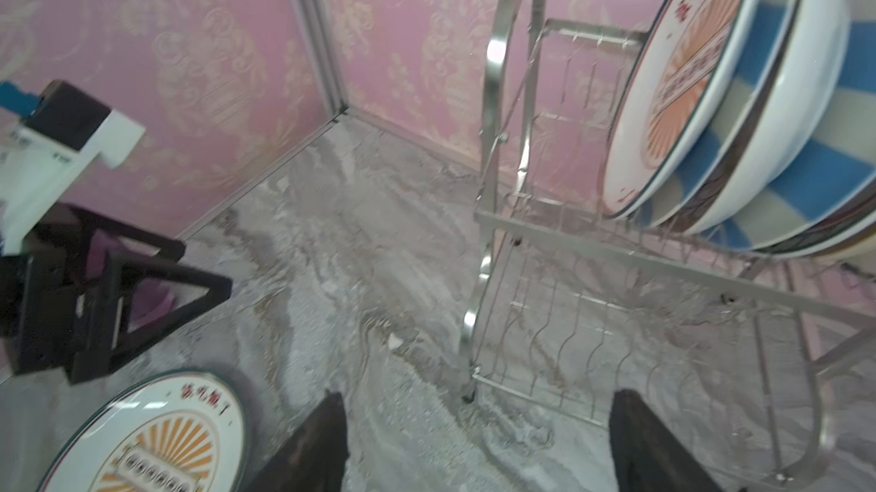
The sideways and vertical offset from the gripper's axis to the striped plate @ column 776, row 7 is 0.137 meters to the right and 0.075 meters up.
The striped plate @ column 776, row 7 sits 0.177 meters from the camera.
